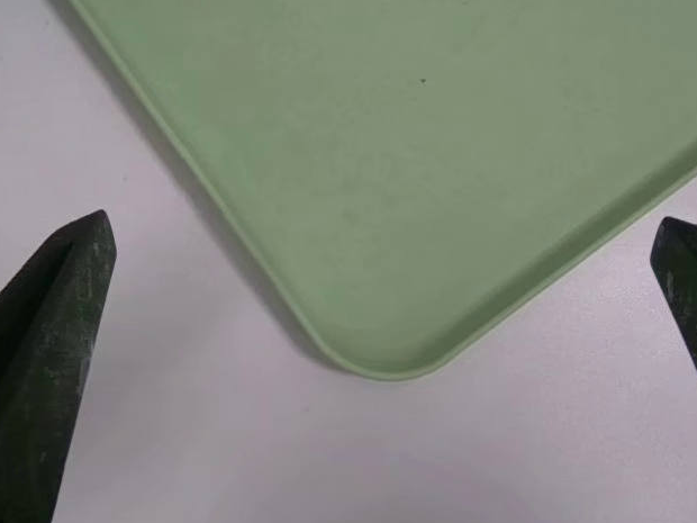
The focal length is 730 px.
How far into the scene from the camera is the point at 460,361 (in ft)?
0.892

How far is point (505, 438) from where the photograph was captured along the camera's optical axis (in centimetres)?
27.4

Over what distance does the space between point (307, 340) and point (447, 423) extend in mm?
61

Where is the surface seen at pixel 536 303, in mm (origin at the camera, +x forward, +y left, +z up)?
(276, -71, -16)

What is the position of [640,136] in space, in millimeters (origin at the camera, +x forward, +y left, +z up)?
(279, -111, 47)

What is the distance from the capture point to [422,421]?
27.0 centimetres

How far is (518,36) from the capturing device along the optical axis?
27.4cm

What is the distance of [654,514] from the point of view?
28.0 centimetres

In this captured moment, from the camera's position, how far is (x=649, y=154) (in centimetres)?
28.0

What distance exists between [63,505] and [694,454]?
0.237 m

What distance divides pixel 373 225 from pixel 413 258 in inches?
0.74

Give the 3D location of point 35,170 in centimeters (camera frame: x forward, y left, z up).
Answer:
(25.5, 11.2, 3.2)

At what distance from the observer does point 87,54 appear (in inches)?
10.14

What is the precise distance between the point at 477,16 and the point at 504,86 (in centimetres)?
2.8

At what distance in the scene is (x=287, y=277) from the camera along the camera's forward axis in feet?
0.865

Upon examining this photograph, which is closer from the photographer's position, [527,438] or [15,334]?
[15,334]

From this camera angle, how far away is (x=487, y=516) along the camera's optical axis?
0.895 feet

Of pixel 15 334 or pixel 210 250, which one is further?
pixel 210 250

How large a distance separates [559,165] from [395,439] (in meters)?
0.119

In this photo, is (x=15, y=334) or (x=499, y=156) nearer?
(x=15, y=334)

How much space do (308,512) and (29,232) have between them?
14.3cm
